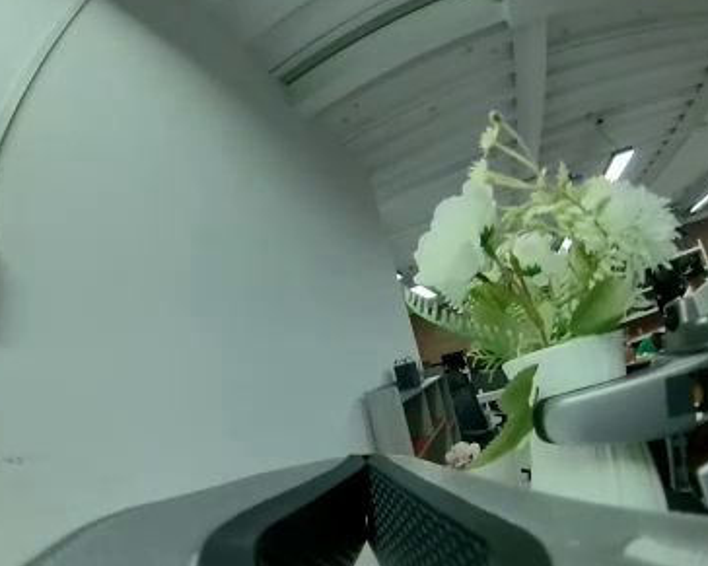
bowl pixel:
Not in frame
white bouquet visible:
Yes
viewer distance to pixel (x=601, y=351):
11 cm
